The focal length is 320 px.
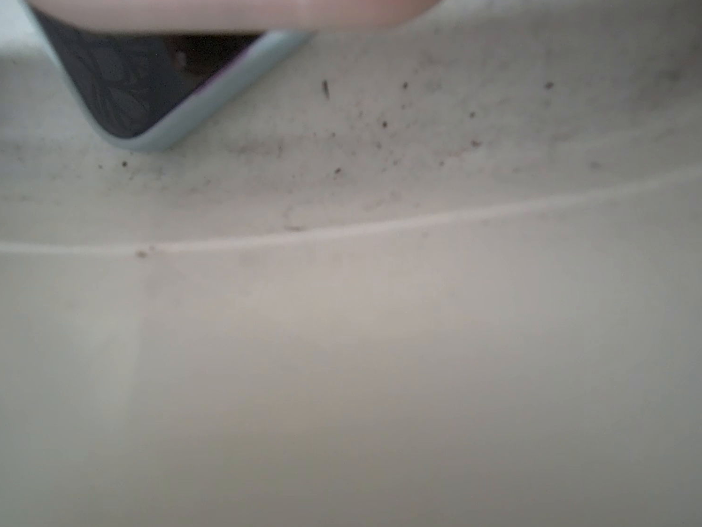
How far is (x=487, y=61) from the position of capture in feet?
0.24

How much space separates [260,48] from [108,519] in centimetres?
9.5

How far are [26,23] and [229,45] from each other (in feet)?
0.22

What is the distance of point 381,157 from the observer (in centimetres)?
7.9

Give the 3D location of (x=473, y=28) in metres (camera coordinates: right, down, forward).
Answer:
(0.026, -0.047, 0.071)

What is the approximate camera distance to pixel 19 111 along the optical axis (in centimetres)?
8.4

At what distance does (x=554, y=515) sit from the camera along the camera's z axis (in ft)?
0.20

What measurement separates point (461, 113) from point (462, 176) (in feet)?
0.04

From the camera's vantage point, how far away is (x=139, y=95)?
0.230 ft

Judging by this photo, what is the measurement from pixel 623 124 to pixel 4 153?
6.48 inches

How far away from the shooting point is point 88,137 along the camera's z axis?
0.275ft

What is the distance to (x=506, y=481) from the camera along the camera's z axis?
0.06 metres

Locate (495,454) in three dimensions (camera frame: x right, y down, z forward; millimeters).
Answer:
(28, 35, 65)

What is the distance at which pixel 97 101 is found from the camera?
72 mm

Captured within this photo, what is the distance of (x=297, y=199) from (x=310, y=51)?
0.105 feet

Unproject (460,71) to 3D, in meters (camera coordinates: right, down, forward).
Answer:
(0.023, -0.039, 0.073)

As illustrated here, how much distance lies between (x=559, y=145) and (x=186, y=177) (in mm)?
92

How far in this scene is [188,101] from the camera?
0.229 ft
